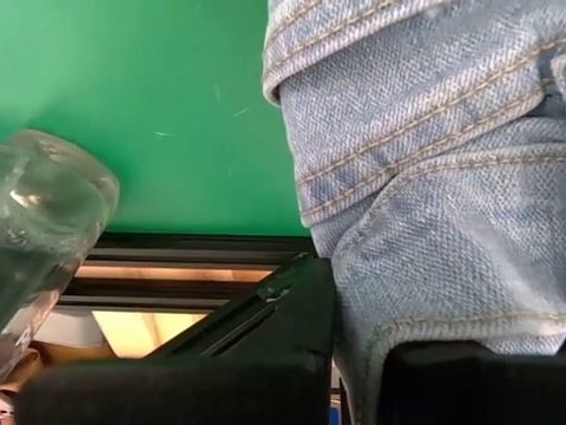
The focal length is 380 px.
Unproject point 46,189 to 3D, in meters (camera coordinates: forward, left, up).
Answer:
(0.238, 0.142, 0.014)

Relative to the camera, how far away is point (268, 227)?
285mm

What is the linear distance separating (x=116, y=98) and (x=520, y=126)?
22.1 cm

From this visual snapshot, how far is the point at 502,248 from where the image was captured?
0.07 m

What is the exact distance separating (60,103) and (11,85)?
28 mm

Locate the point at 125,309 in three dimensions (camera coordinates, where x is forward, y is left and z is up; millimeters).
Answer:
(320, 128, -80)

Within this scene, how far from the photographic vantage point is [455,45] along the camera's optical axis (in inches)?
2.99

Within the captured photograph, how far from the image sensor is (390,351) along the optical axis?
66 millimetres

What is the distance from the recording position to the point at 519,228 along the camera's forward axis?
0.07 meters

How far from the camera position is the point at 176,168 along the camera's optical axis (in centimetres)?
25.9

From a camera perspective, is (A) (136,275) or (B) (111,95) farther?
(A) (136,275)

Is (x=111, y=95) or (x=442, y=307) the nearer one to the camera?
(x=442, y=307)

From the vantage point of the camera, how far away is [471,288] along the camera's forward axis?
0.07m

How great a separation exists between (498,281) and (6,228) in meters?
0.25

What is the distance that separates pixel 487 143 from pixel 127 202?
0.26 metres

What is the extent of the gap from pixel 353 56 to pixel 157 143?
0.19m

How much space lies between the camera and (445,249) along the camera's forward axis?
7.0cm

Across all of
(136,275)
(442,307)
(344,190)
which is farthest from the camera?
(136,275)

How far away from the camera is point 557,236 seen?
7.3cm

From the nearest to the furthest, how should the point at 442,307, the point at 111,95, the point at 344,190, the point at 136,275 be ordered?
the point at 442,307, the point at 344,190, the point at 111,95, the point at 136,275

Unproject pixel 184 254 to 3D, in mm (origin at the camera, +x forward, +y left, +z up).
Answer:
(290, 73, -31)

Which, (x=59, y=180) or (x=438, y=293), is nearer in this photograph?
(x=438, y=293)

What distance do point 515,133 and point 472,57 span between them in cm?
1.8
